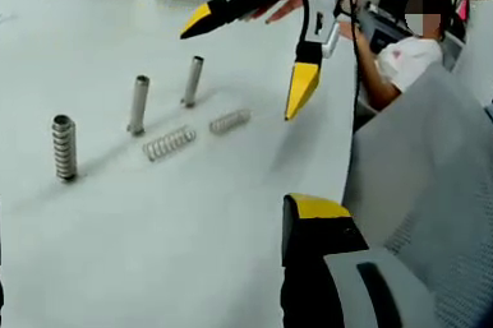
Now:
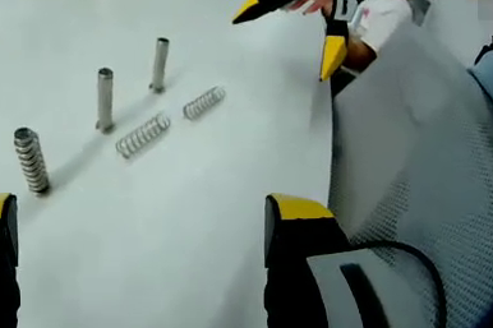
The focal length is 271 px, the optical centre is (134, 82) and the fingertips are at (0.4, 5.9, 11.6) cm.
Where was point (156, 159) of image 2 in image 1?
[180, 166]
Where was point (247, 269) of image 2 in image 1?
[262, 273]
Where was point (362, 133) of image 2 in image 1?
[376, 169]
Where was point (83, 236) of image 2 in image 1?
[102, 226]
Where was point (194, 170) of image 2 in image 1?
[214, 180]
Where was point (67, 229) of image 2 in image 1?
[87, 217]
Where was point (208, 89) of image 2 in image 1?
[235, 110]
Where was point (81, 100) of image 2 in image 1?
[114, 102]
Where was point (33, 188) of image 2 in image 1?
[61, 174]
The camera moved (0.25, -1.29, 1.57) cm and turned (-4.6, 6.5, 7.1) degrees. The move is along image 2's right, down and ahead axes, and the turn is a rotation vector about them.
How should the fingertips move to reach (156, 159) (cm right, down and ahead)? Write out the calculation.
In image 1: (180, 166)
Lens distortion: small
Corrected for the turn = (180, 166) rotated by (4.6, -6.5, -7.1) degrees = (157, 138)
Parallax in y = 138 - 159 = -21 px
Pixels from centre = 138 - 82 = 56 px
Depth = (focal length * move down - pixels from centre * move ahead) / parallax = (271 * (-1.29) - 56 * 1.57) / (-21) = (-349.59 - 87.92) / (-21) = -437.51 / (-21) = 20.8 cm
Right of the camera: about 1.7 cm
Down from the camera: about 6.1 cm
From the fingertips = (right, down, depth) - fingertips = (1.7, 6.1, 20.8) - (0.4, 5.9, 11.6) = (1.3, 0.2, 9.2) cm
Would closing now pinch that exact spot? no
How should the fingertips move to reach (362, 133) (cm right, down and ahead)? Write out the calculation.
In image 1: (376, 169)
Lens distortion: too large to triangulate
Estimated depth: about 20.9 cm
Right of the camera: about 24.2 cm
Down from the camera: about 5.4 cm
From the fingertips = (right, down, depth) - fingertips = (24.2, 5.4, 20.9) - (0.4, 5.9, 11.6) = (23.8, -0.5, 9.3) cm
Would closing now pinch that exact spot? no
